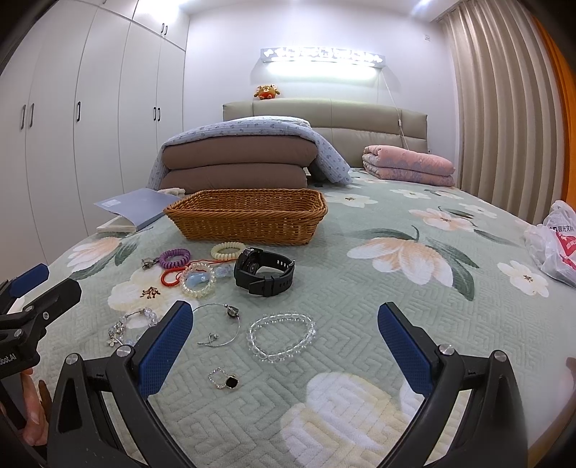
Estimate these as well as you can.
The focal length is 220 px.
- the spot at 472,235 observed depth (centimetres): 40
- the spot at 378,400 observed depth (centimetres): 12
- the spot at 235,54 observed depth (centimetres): 159
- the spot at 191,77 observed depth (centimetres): 169
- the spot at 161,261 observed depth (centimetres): 30
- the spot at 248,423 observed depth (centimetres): 11
